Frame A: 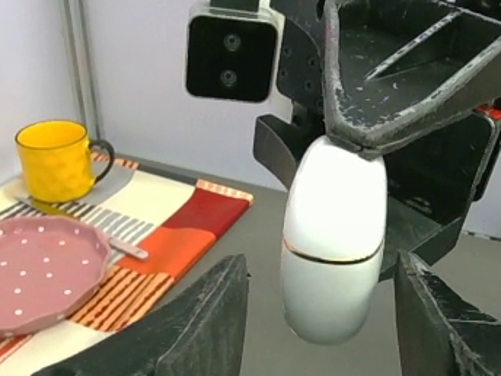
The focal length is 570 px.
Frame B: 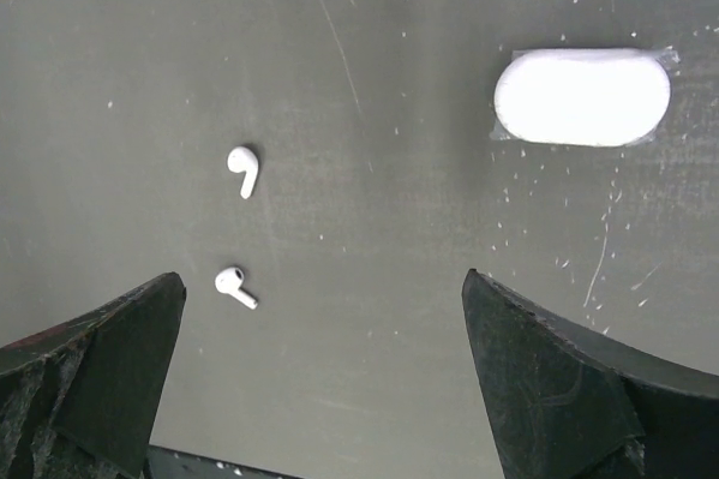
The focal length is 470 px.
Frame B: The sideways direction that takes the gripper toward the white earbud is left.
